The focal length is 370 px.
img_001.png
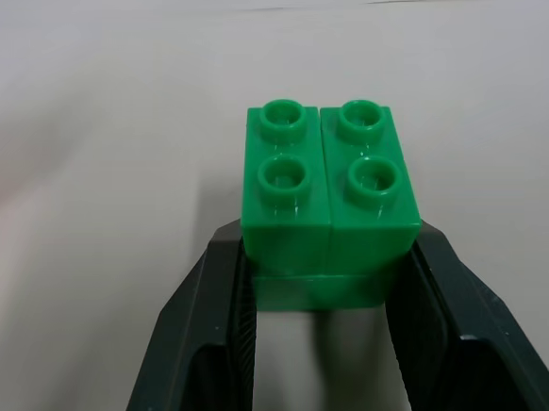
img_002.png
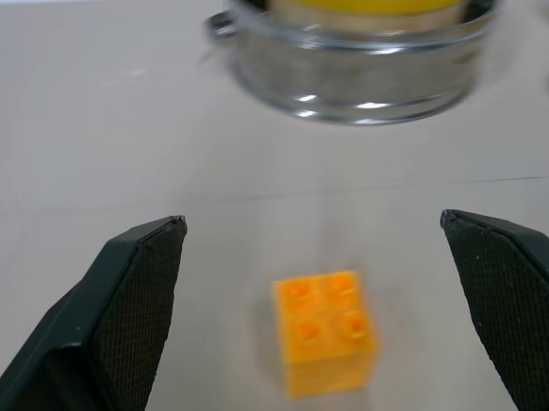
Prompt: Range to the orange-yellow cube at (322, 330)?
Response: 5.1 inches.

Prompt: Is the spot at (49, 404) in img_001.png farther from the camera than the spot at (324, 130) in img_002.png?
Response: Nope.

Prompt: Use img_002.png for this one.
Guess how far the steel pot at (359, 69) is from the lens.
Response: 9.9 inches.

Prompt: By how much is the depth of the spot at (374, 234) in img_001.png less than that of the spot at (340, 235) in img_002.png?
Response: 5.3 inches.

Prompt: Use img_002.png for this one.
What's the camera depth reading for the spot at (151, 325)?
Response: 3.0 inches.

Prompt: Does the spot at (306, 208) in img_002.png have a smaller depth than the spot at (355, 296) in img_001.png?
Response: Nope.

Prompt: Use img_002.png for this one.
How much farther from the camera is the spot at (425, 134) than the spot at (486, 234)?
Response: 7.5 inches.

